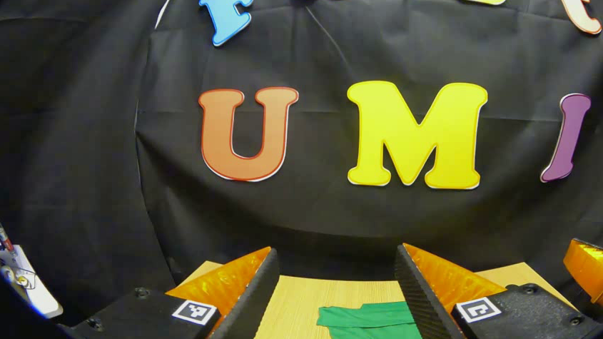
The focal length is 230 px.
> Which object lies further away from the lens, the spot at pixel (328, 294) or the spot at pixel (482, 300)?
The spot at pixel (328, 294).
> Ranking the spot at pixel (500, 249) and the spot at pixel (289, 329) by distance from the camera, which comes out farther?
The spot at pixel (500, 249).
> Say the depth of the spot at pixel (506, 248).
0.448 metres.
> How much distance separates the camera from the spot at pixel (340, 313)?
0.434 metres.
